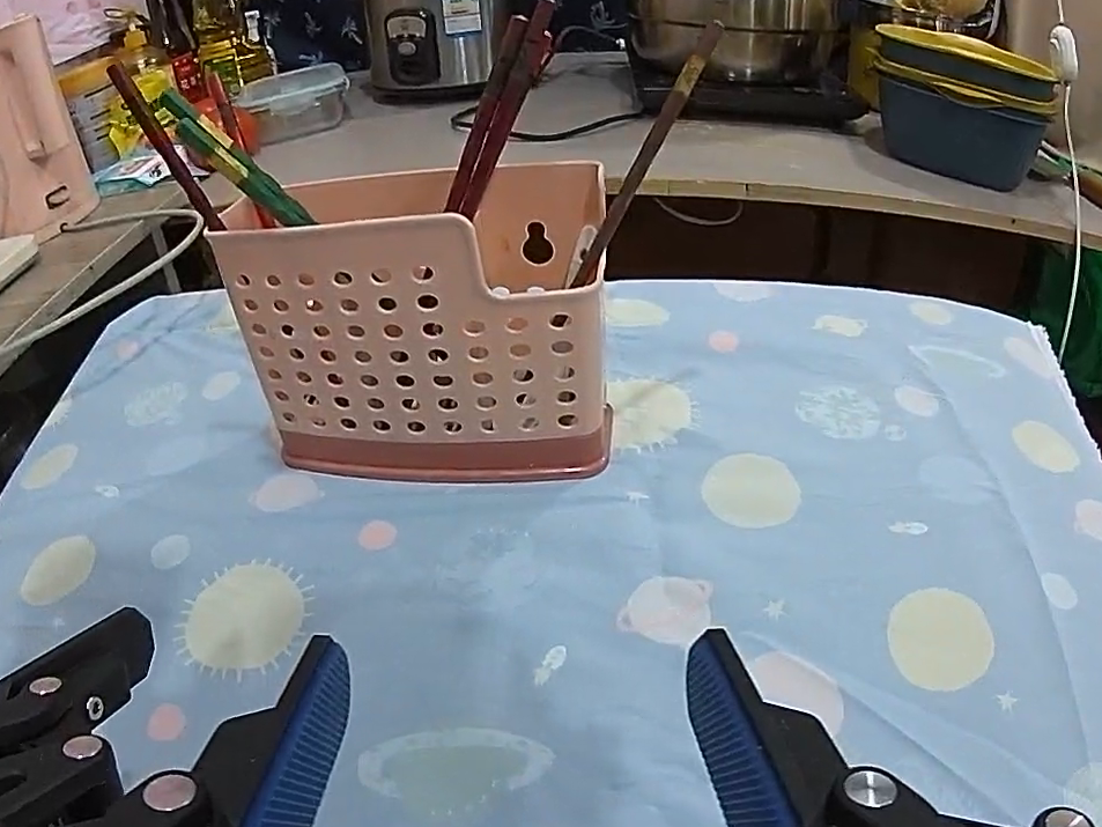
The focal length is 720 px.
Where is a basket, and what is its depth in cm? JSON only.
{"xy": [394, 367], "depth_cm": 33.4}
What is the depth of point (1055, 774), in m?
0.209
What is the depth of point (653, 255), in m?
0.759
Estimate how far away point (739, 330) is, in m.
0.452
